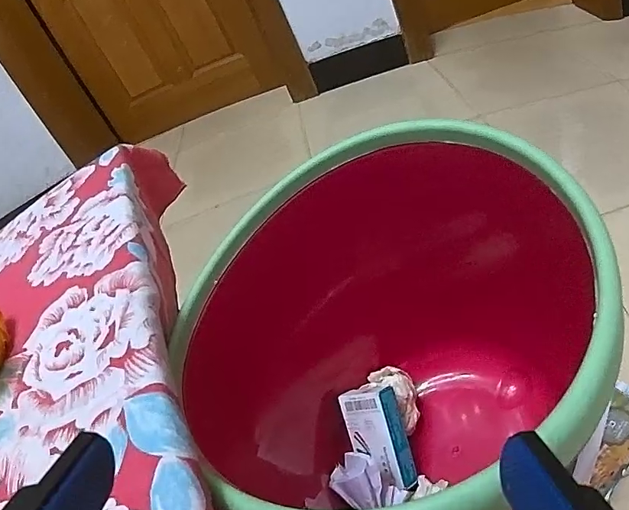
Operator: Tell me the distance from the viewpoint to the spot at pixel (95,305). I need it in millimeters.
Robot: It's roughly 250 mm from the lens.
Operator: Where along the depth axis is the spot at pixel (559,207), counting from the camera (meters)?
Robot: The depth is 0.216 m.
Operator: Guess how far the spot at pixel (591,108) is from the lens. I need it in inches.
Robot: Looks like 43.6 in.
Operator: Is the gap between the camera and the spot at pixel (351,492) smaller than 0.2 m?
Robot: Nope.
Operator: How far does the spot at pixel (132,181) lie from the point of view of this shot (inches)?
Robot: 14.7 in.
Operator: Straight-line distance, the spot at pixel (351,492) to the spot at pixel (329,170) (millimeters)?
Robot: Around 248 mm, point to point.
